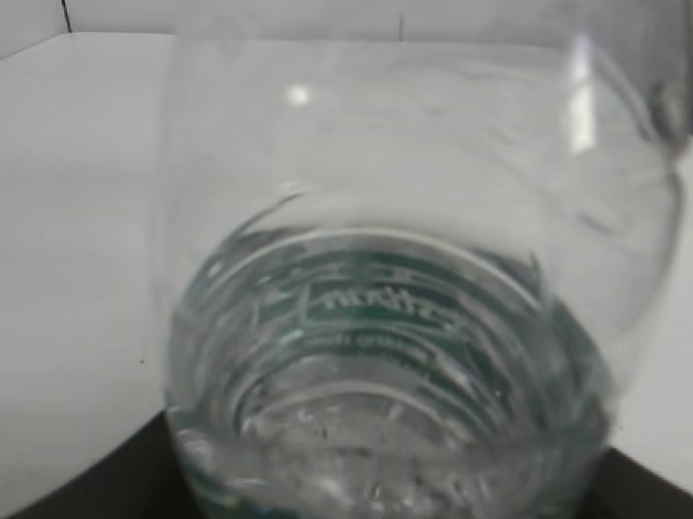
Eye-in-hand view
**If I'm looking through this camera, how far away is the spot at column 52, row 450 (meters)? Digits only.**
0.158

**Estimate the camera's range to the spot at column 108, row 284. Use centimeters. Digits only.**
22.8

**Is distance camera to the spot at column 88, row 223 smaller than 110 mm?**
no

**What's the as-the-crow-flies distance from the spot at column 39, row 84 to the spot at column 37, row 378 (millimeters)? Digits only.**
382

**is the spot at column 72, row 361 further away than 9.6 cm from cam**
yes

